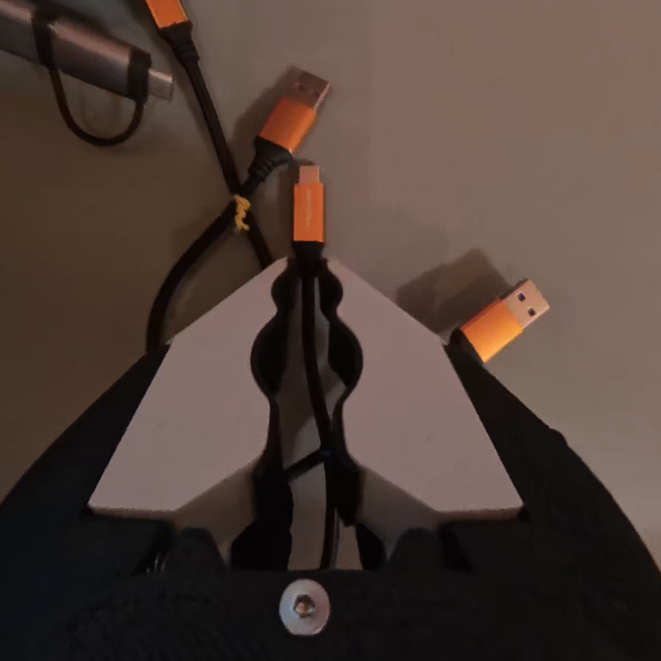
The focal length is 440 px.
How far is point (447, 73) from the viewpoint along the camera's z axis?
0.153 metres

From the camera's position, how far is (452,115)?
15.4 cm

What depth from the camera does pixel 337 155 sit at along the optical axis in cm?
15.3

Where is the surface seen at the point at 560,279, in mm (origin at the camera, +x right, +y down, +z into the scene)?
(80, -19, 158)

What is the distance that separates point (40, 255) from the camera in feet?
0.491

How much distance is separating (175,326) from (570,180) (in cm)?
14.9

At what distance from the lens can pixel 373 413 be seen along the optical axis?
82 mm

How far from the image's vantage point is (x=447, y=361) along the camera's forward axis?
0.093 metres

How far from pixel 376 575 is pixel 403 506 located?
15mm

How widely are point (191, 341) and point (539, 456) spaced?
0.231ft

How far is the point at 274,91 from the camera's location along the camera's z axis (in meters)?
0.151

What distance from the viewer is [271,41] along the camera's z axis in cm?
15.0

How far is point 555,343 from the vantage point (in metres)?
0.159

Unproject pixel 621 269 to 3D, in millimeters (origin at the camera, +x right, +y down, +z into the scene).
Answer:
(102, -23, 159)

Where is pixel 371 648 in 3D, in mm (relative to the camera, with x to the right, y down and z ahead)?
(4, 33, 50)
